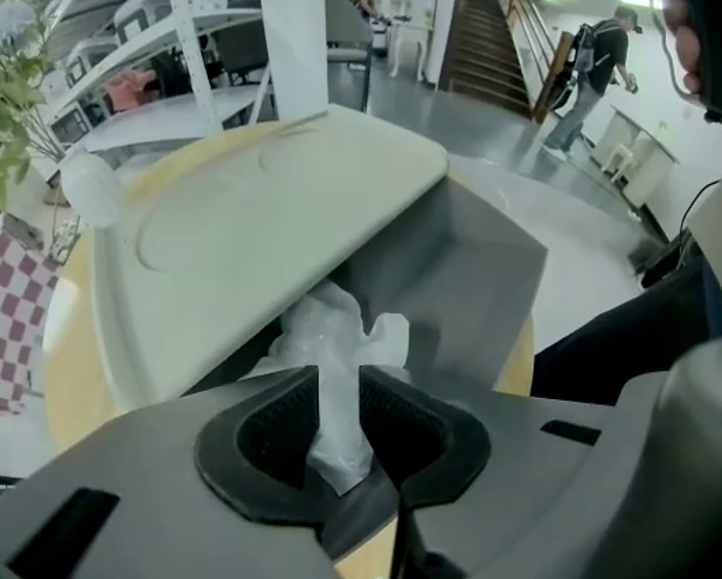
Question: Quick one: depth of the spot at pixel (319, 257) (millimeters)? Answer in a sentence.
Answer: Looking through the camera, the spot at pixel (319, 257) is about 106 millimeters away.

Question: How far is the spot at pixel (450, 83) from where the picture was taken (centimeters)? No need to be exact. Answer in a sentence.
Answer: The distance from the camera to the spot at pixel (450, 83) is 183 centimeters.

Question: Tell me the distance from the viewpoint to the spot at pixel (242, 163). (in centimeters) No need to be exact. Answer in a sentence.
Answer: Looking through the camera, the spot at pixel (242, 163) is about 13 centimeters away.

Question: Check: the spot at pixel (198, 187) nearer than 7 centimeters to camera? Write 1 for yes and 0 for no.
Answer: 0

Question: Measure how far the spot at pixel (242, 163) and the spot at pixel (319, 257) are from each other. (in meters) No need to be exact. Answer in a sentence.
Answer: A string stretched from the spot at pixel (242, 163) to the spot at pixel (319, 257) would measure 0.11 meters.

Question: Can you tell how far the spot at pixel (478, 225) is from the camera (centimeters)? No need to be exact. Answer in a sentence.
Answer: In camera coordinates, the spot at pixel (478, 225) has a depth of 16 centimeters.

